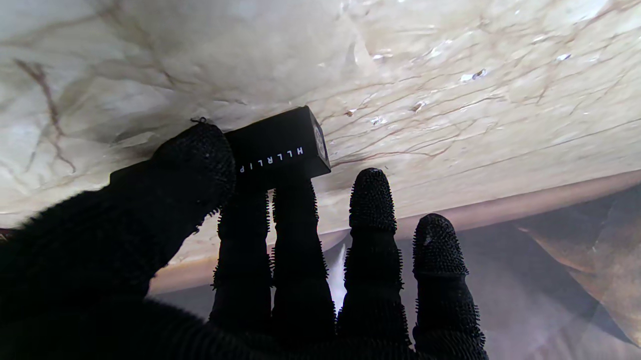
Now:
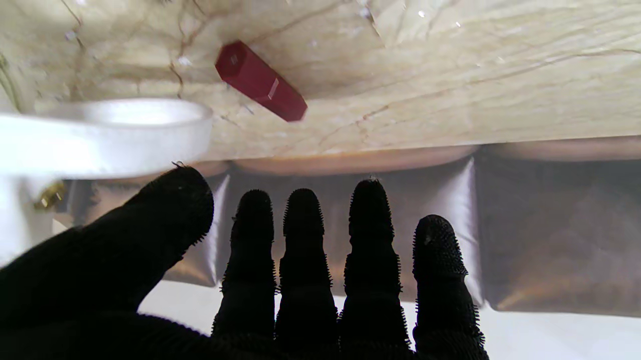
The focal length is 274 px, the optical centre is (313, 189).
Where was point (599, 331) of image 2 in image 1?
out of view
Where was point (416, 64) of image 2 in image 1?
hidden
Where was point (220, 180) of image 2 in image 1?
hidden
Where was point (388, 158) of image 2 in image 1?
hidden
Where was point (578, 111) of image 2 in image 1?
[407, 197]
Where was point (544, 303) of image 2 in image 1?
out of view
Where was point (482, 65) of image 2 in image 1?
hidden
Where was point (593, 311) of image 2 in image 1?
out of view
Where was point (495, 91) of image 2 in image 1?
hidden
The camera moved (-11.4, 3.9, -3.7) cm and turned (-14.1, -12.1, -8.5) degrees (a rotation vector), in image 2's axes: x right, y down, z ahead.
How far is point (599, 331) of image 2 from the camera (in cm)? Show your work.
In image 1: out of view, so can't triangulate
Estimated depth ~ 30.6 cm
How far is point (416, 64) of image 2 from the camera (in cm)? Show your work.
In image 1: hidden, so can't triangulate
Estimated depth ~ 17.8 cm
